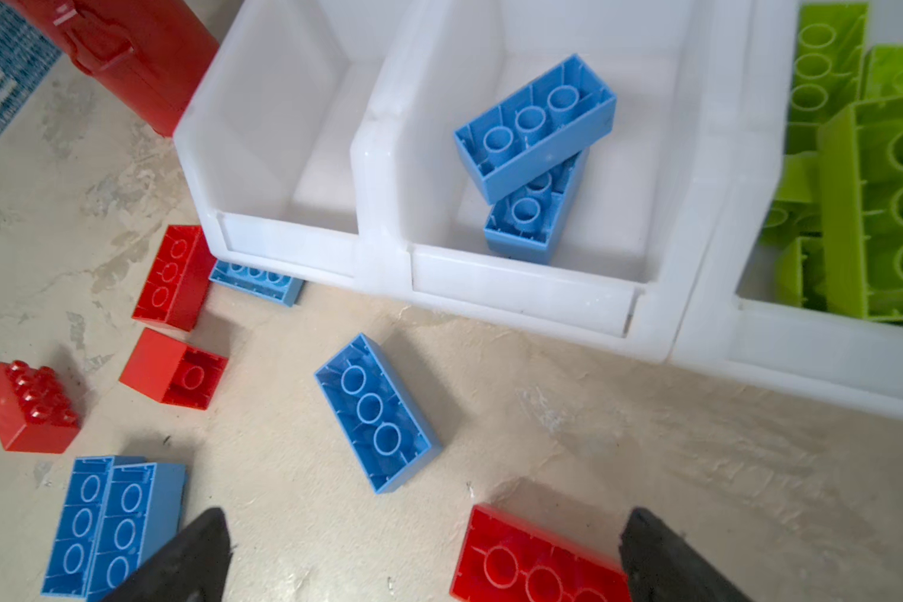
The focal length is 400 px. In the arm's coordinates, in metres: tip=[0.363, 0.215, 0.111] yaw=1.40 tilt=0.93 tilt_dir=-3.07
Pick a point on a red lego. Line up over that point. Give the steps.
Red lego: at (541, 580)
Going straight down, the gripper lands at: (477, 524)
Offset right in the picture ≈ 0.022 m
Offset up in the picture ≈ -0.017 m
Picture right, in the arm's axes = (cos(yaw), sin(yaw)) = (cos(1.40), sin(1.40)) = (0.170, 0.985)
Picture up, in the arm's axes = (-sin(yaw), cos(yaw)) = (-0.985, 0.170)
Move = offset right × picture right + offset up × picture up = 0.022 × (0.170, 0.985) + (-0.017) × (-0.985, 0.170) = (0.020, 0.019) m
New position = tip + move = (0.363, 0.215) + (0.020, 0.019) = (0.383, 0.234) m
Distance to move = √(0.020² + 0.019²) = 0.028 m
Lined up before moving (within 0.02 m)? 0.028 ≥ 0.02, so no
